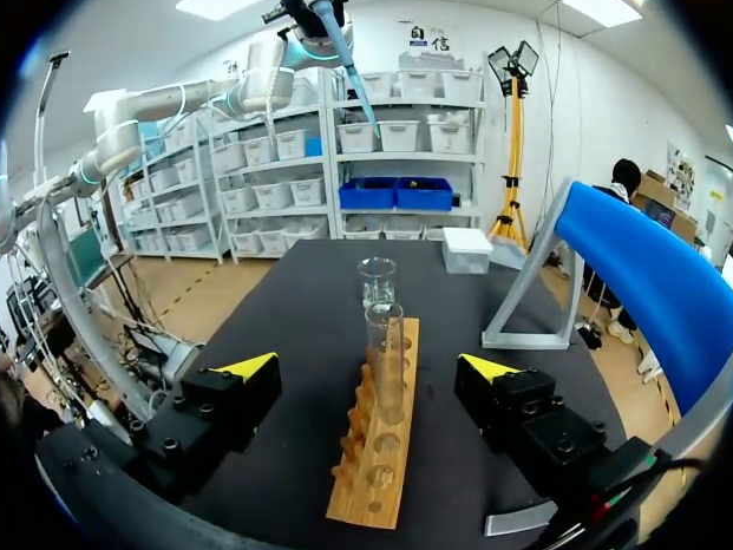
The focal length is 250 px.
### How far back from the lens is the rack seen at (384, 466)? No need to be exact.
The rack seen at (384, 466) sits about 150 millimetres away.

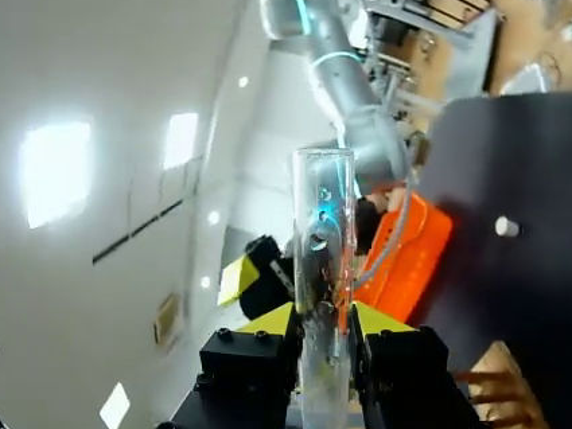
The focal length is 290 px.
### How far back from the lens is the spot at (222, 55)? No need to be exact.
The spot at (222, 55) sits about 3336 millimetres away.

